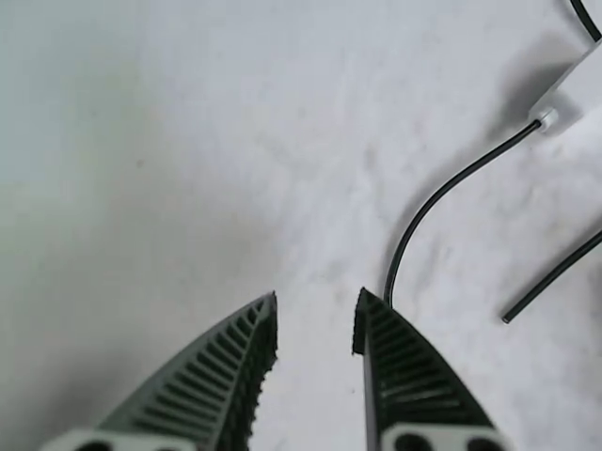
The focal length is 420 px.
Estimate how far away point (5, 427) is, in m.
0.18
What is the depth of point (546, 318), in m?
0.18
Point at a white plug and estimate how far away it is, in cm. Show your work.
Pixel: (576, 94)
Edge pixels: (562, 77), (592, 109)
Span in the image = sqrt((592 - 562)**2 + (109 - 77)**2) = 44 px
Real span ~ 1.8 cm
Depth = focal length * real span / span in the image = 420 * 1.8 / 44 = 17.2 cm
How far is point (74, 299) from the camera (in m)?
0.19
